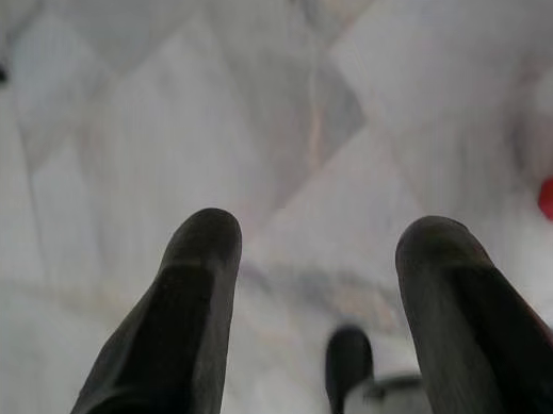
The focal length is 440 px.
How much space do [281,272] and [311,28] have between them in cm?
39.3

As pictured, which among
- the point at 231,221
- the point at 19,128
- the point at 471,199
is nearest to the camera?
the point at 231,221

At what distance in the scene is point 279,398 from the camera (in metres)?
0.643

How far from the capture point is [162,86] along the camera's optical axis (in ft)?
2.363

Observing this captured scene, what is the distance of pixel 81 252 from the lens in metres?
0.699

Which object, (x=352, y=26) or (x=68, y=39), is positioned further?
(x=68, y=39)

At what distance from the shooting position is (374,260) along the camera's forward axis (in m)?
0.654

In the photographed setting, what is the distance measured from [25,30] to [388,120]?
678mm

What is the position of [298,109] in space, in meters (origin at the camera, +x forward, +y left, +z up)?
(0.689, -0.035, 0.153)

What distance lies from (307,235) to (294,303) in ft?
0.348

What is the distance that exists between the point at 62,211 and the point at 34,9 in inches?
16.15

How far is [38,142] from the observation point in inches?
28.79

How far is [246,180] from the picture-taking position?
68.4 centimetres

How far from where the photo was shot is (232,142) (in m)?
0.693

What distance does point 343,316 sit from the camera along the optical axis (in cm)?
64.8

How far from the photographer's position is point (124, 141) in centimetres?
71.3

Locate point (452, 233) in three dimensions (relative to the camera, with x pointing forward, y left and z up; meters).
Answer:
(0.092, -0.038, -0.006)

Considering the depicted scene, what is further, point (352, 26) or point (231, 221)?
point (352, 26)

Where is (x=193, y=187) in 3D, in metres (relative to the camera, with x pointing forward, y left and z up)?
(0.691, 0.131, 0.029)

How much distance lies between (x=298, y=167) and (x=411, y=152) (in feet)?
0.577

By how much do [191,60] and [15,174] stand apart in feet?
1.134

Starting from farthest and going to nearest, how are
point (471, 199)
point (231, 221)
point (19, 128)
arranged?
point (19, 128) > point (471, 199) > point (231, 221)
